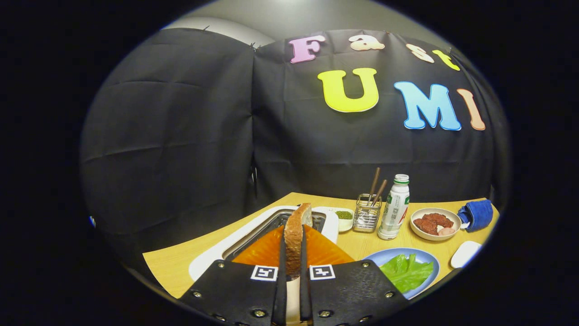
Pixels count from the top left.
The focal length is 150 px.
Operator: I'd like to know the distance between the surface at [360, 265] and the surface at [411, 127].
Robot: About 73.1cm apart.
Operator: Looking at this photo, what's the depth of the surface at [195, 254]?
Robot: I'd say 25.2cm.
Operator: Please tell me the depth of the surface at [239, 205] as seen from the camera.
Robot: The camera is 89.9cm from the surface at [239, 205].
